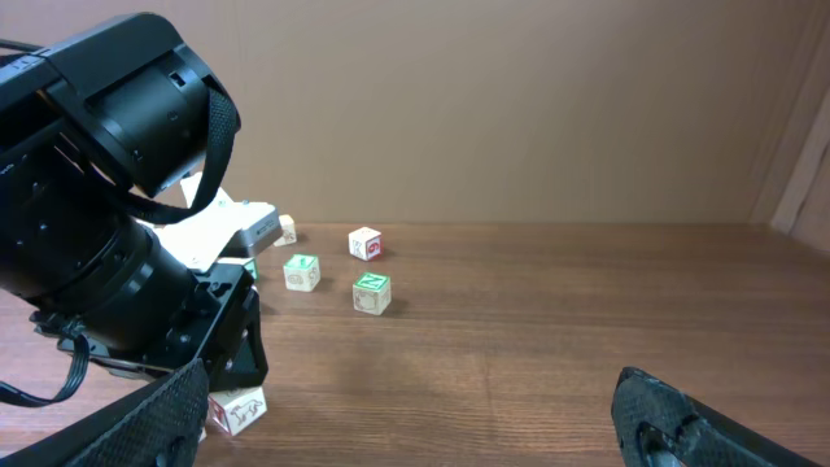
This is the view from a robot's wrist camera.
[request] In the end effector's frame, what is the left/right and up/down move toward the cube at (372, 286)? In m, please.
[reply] 0.040 left, 0.153 down
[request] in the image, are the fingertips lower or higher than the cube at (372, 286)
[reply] lower
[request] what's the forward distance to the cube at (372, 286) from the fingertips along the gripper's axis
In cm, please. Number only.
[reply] 29.1
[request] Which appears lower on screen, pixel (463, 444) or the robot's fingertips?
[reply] pixel (463, 444)
